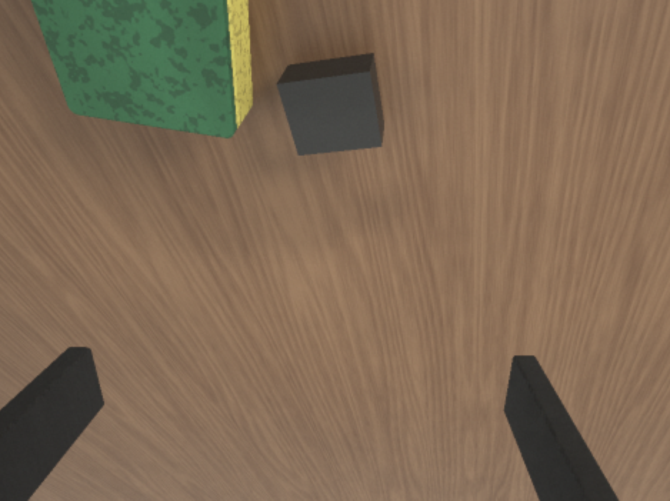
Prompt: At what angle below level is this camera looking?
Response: 46°

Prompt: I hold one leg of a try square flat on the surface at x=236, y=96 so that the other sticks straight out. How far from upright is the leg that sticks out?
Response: 89°

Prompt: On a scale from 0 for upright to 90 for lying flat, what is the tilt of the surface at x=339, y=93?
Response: 90°

